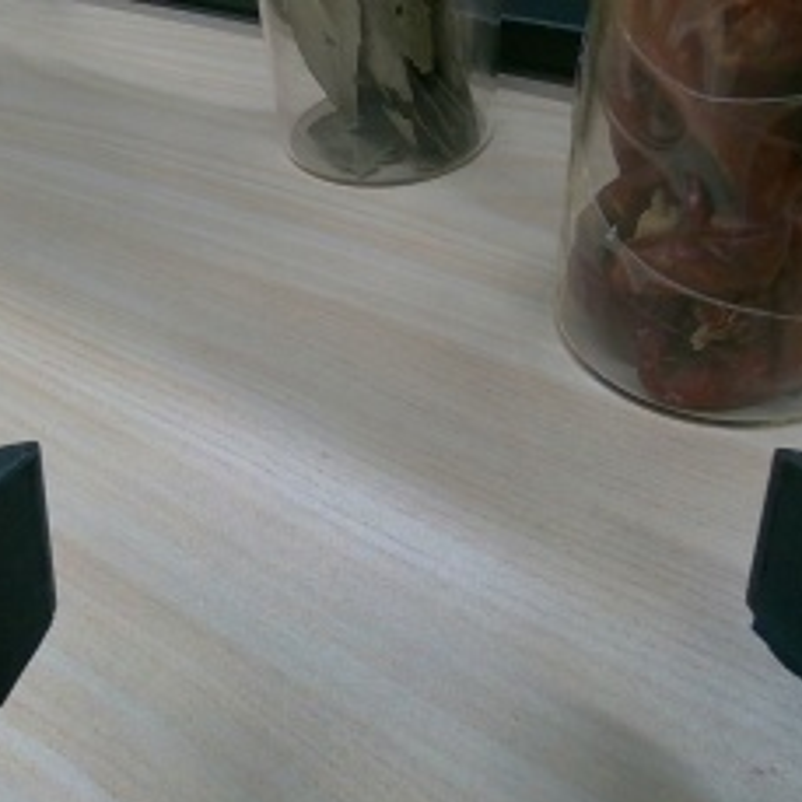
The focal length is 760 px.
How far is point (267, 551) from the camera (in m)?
0.141
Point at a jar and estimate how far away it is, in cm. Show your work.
Location: (379, 61)
Opposite edges: (278, 92), (492, 92)
Size in pixels = 492 - 278 = 214 px
Physical size ≈ 6.0 cm
Distance = focal length * physical size / size in pixels = 760 * 6.0 / 214 = 21.3 cm
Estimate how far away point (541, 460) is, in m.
0.148
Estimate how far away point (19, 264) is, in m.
0.211
